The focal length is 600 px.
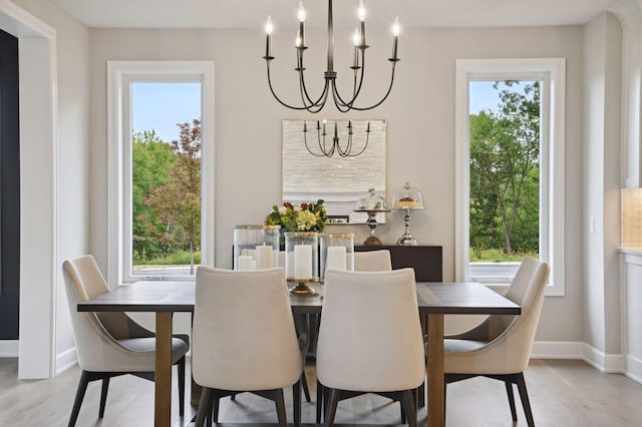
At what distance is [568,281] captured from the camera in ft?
16.0

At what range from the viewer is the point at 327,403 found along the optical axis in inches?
127

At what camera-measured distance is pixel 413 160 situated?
195 inches

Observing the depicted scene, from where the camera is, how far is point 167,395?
3021 mm

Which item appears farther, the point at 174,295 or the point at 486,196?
the point at 486,196

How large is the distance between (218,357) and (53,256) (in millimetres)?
2121

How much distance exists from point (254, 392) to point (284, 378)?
0.17 meters

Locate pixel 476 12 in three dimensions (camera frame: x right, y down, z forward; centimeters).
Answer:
(116, -150, 450)

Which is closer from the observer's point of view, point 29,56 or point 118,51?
point 29,56

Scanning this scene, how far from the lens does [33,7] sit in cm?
405

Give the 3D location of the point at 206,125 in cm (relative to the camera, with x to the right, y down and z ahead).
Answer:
(-94, -72, 495)

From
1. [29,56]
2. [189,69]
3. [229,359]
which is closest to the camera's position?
[229,359]

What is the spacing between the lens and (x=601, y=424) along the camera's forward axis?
3340 millimetres

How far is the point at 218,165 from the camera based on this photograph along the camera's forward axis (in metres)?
4.96

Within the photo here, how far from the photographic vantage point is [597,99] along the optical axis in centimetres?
459

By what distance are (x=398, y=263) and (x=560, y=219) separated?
1388 millimetres

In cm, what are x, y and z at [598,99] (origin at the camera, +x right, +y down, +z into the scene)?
(210, -86, 457)

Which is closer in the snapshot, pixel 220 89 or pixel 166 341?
pixel 166 341

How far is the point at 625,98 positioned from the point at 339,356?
3.12 m

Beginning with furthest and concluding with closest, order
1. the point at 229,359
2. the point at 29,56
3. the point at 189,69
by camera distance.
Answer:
the point at 189,69 → the point at 29,56 → the point at 229,359

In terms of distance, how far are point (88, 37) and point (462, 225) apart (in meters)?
3.42

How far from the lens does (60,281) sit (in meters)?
4.38

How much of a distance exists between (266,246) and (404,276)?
89 cm
